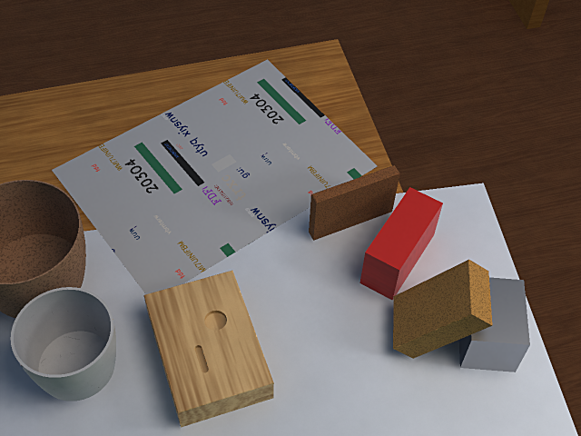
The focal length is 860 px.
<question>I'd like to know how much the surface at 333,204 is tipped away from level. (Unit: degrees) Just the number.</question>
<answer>90</answer>
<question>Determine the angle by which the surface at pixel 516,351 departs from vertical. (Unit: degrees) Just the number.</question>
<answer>0</answer>
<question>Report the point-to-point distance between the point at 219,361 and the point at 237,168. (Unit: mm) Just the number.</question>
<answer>256</answer>
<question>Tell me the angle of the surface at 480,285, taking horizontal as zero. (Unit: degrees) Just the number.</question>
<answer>38</answer>
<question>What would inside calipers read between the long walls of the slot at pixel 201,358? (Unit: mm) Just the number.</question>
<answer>7</answer>
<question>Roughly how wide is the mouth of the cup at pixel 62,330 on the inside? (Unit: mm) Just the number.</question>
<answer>85</answer>
